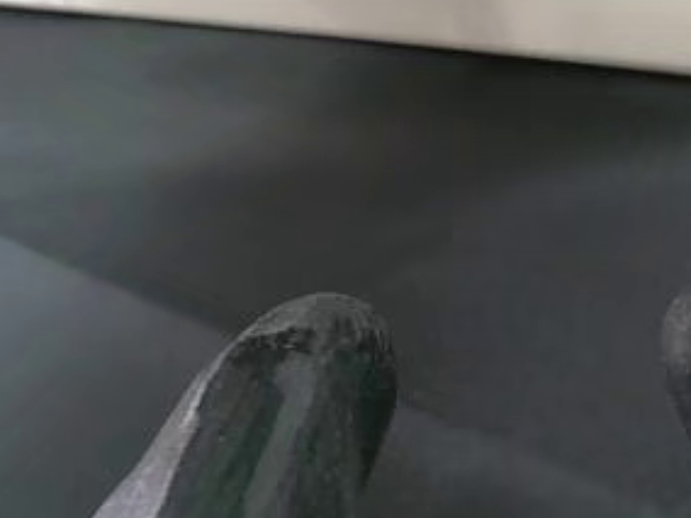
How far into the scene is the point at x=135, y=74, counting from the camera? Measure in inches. 9.8 inches
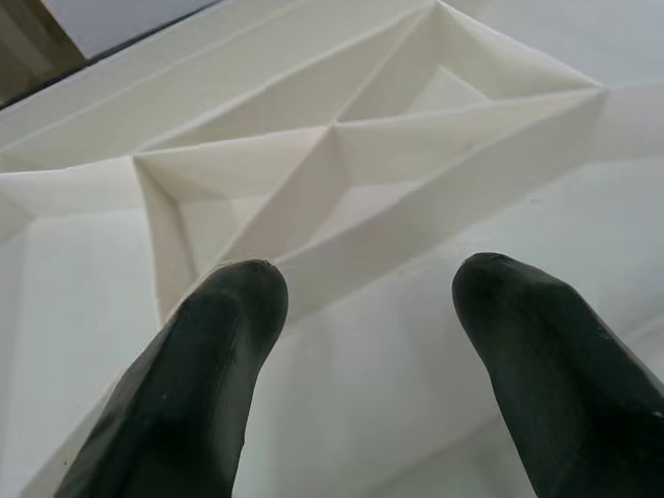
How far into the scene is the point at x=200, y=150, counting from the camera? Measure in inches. 6.7 inches
